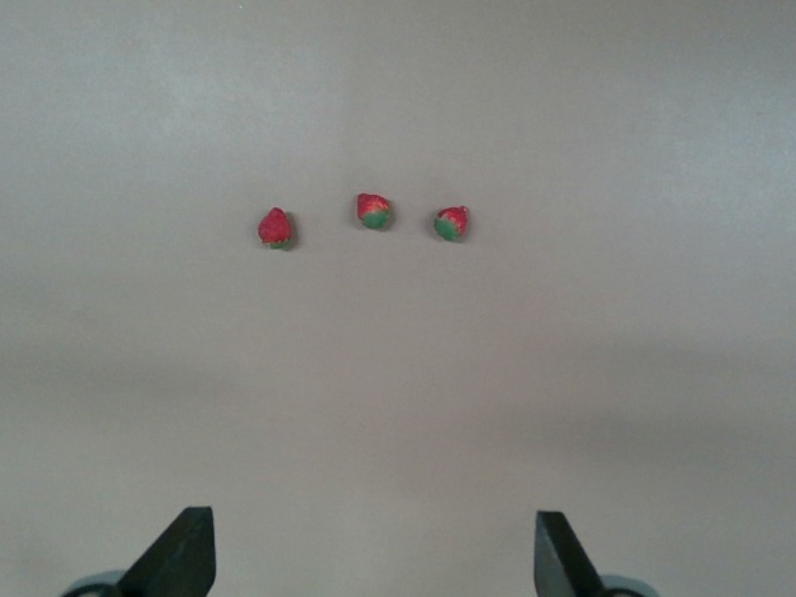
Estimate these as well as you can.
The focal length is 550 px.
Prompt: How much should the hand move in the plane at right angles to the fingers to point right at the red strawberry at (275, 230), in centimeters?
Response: 12.1 cm left, 10.7 cm up

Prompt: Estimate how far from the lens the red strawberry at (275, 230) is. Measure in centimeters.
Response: 52.7 cm

